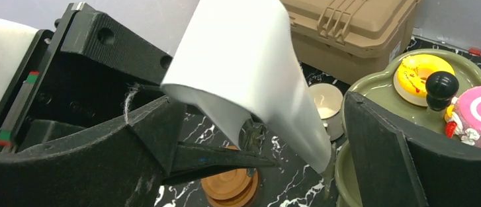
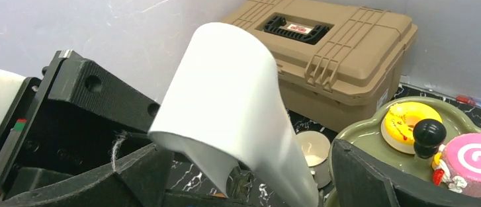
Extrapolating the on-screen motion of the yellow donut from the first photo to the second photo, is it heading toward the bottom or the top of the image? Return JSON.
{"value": "the bottom"}
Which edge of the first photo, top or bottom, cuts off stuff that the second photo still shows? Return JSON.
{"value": "top"}
